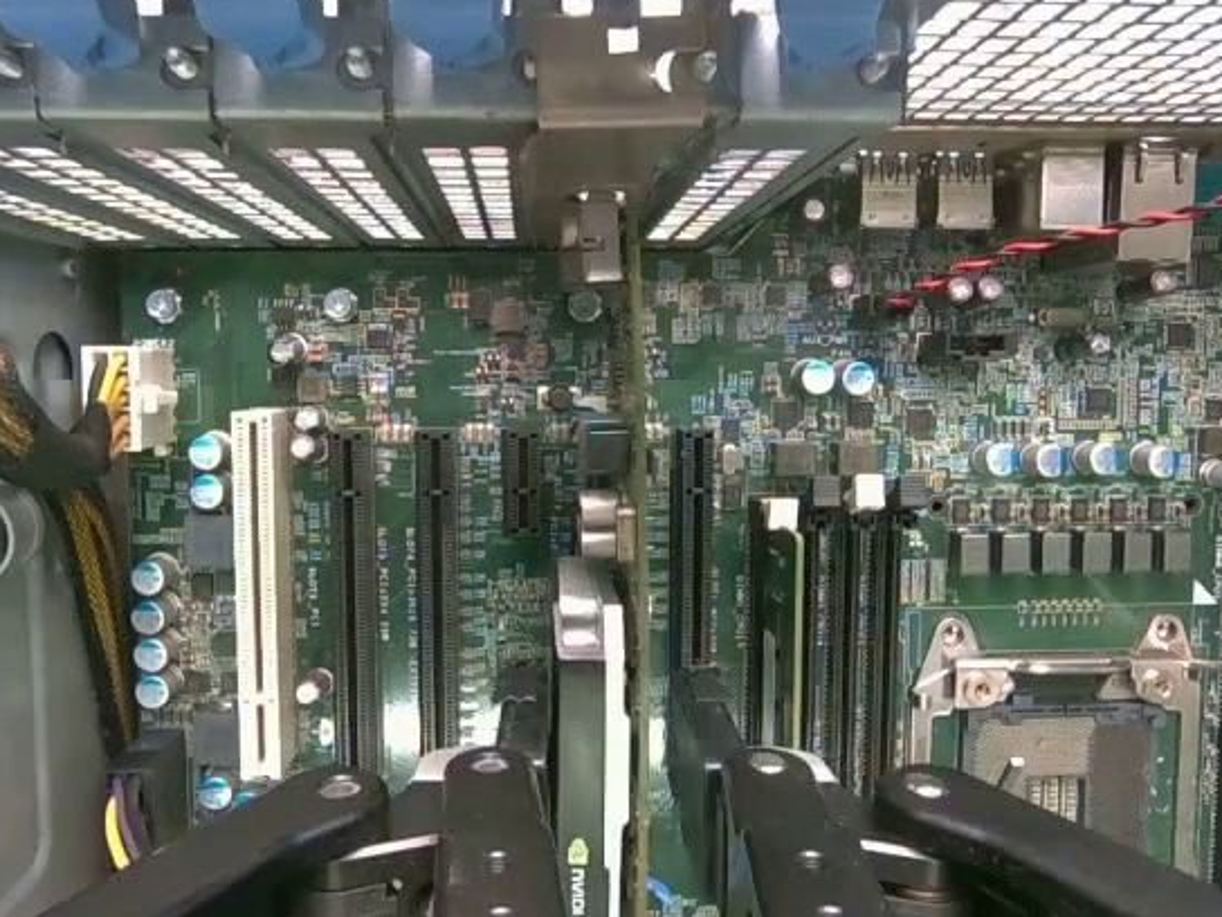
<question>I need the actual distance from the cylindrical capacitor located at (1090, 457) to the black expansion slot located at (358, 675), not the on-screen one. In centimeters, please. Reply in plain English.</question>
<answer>Around 19 centimeters.</answer>
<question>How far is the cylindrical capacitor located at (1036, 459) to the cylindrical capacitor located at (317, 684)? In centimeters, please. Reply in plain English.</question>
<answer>~18 centimeters</answer>
